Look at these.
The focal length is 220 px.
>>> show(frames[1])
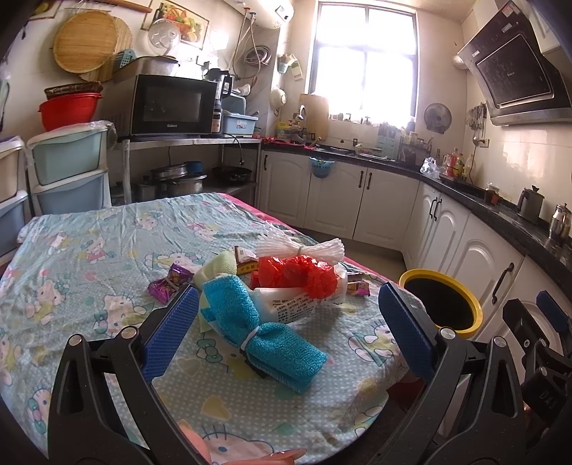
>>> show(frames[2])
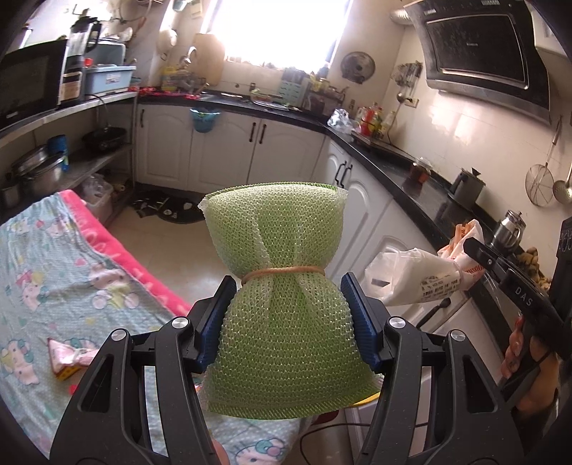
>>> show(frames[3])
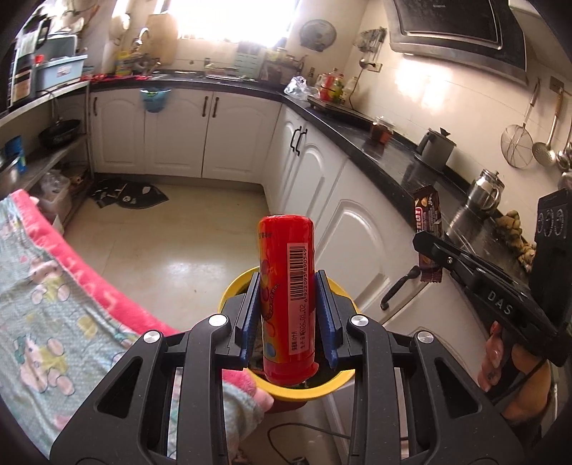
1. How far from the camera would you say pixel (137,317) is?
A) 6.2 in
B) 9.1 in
B
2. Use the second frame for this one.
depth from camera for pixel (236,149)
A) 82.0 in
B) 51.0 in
B
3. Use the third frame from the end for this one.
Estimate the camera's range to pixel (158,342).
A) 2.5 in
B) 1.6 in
A
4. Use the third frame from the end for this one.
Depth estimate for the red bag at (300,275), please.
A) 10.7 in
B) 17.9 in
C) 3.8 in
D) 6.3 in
A
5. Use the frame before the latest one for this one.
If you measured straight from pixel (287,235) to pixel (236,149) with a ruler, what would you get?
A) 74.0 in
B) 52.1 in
B
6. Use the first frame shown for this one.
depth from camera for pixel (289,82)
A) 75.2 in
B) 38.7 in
A
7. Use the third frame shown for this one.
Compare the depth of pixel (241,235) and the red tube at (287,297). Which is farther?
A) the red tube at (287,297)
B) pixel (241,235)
B
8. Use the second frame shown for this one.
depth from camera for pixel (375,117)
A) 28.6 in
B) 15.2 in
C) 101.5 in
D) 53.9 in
D
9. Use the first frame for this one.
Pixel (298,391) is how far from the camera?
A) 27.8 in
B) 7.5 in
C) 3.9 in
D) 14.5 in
B
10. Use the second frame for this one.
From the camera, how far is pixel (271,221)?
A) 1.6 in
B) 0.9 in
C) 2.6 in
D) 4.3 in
D
